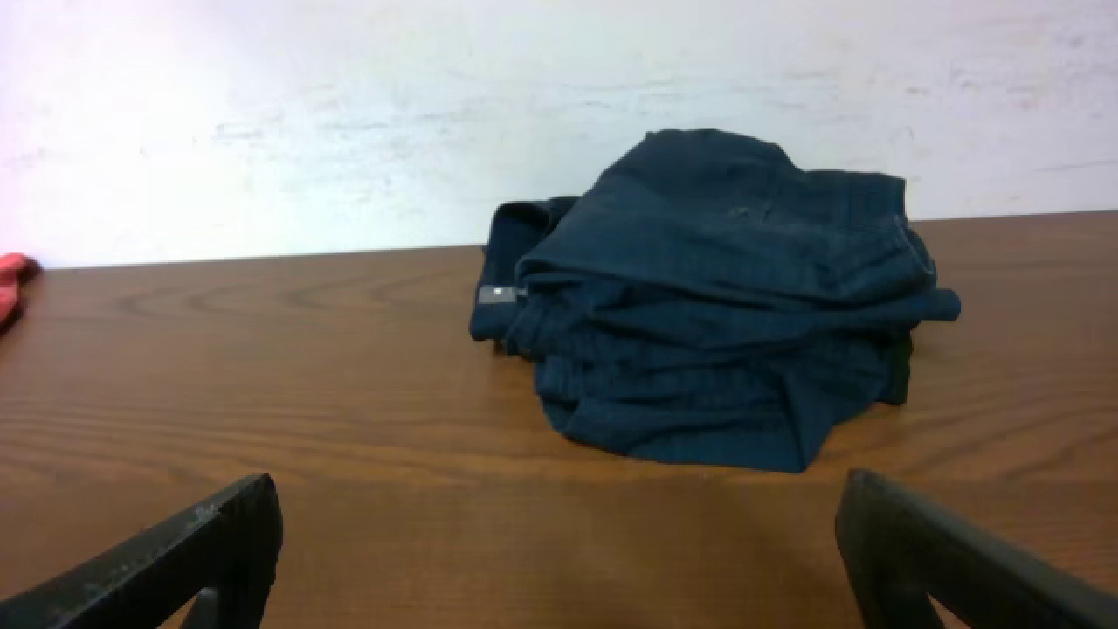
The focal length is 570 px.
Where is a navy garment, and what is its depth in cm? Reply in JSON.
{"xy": [711, 294], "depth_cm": 34.0}
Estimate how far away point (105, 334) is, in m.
0.537
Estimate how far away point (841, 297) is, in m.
0.325
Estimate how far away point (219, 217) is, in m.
0.655
